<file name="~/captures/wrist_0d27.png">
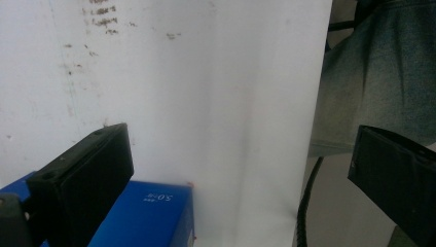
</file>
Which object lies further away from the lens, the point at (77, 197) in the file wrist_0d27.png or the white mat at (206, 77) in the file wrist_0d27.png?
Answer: the white mat at (206, 77) in the file wrist_0d27.png
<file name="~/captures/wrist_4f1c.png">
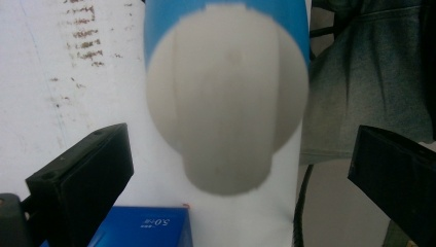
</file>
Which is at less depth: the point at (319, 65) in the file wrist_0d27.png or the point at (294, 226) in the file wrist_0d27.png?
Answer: the point at (319, 65) in the file wrist_0d27.png
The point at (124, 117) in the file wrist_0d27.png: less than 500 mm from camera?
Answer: yes
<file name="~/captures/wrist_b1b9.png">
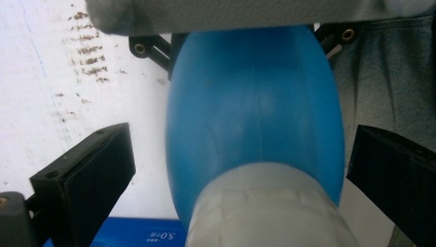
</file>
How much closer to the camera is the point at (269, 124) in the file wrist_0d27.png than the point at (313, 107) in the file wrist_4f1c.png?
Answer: 117 mm
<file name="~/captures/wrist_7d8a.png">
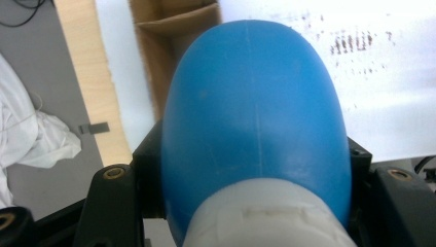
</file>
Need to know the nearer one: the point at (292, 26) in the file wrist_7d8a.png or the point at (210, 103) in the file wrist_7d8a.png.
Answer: the point at (210, 103) in the file wrist_7d8a.png
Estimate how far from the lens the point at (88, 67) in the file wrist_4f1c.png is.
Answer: 253 mm
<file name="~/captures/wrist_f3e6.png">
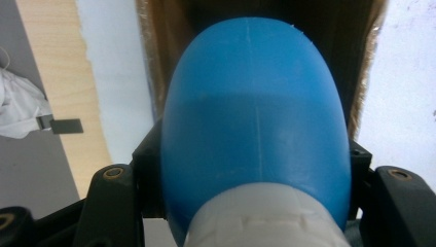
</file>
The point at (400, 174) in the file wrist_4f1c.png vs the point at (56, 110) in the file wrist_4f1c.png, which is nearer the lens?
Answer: the point at (400, 174) in the file wrist_4f1c.png
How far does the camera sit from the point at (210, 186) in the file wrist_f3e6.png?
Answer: 62 mm
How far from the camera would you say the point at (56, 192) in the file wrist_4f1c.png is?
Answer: 68 mm
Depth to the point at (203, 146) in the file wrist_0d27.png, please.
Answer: 282 mm
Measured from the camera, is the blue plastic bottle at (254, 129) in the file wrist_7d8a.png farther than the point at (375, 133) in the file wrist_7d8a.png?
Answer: no
